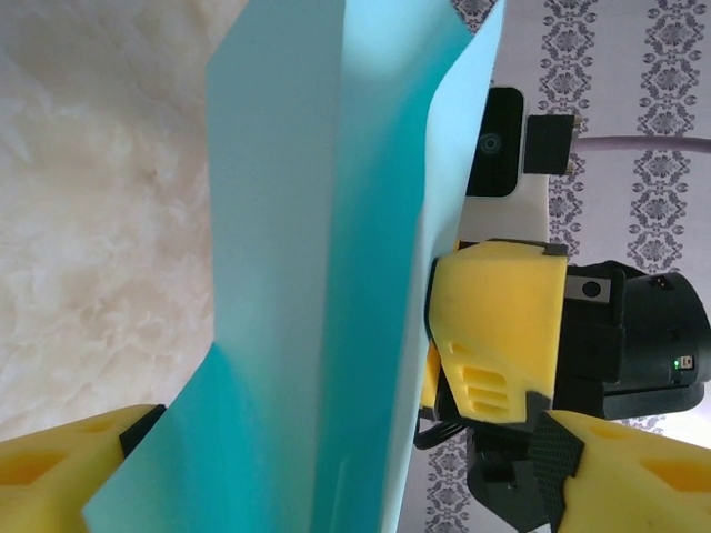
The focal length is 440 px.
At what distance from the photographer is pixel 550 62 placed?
633 millimetres

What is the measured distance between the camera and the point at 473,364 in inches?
4.01

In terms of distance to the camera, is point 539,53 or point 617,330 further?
point 539,53

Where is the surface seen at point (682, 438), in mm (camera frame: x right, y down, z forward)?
(410, 206, 530)

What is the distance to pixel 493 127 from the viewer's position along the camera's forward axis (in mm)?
169

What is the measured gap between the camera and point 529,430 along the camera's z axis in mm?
120

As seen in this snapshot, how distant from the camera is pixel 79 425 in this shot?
80mm

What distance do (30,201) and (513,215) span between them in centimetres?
20.5

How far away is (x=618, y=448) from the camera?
72 mm

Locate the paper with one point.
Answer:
(323, 278)

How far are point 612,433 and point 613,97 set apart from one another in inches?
27.09

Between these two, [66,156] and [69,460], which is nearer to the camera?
[69,460]

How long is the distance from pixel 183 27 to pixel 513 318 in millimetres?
299

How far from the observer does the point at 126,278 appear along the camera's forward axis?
0.250m

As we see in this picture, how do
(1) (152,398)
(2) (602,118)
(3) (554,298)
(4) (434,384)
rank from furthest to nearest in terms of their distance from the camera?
(2) (602,118) → (1) (152,398) → (4) (434,384) → (3) (554,298)

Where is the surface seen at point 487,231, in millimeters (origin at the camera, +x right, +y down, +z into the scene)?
(56, -16, 175)

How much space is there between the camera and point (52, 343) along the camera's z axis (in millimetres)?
204

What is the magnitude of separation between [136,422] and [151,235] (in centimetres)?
21.2
